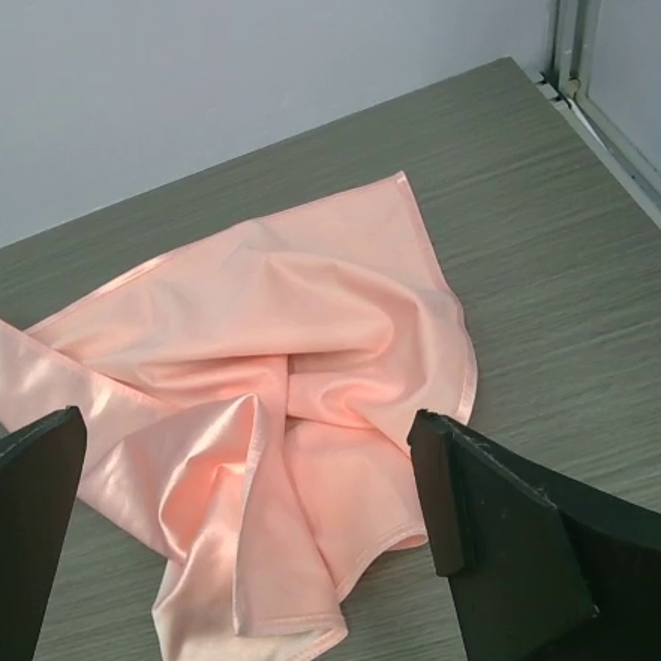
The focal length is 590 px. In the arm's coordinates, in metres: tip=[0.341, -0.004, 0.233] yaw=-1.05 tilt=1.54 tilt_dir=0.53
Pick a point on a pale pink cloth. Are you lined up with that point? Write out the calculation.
Pale pink cloth: pixel (248, 375)
Where the gripper would land, going straight down: (385, 631)
Gap right in the picture ≈ -0.068 m
Gap up in the picture ≈ 0.162 m
Picture right, in the arm's axes = (cos(yaw), sin(yaw)) = (cos(-1.05), sin(-1.05)) = (0.498, -0.867)
Picture up, in the arm's axes = (-sin(yaw), cos(yaw)) = (0.867, 0.498)
Move = gap right × picture right + gap up × picture up = -0.068 × (0.498, -0.867) + 0.162 × (0.867, 0.498) = (0.107, 0.140) m
Target = tip + move = (0.341, -0.004) + (0.107, 0.140) = (0.448, 0.136) m
Length of the move = √(0.107² + 0.140²) = 0.176 m
Lined up (within 0.02 m)? 0.176 ≥ 0.02, so no
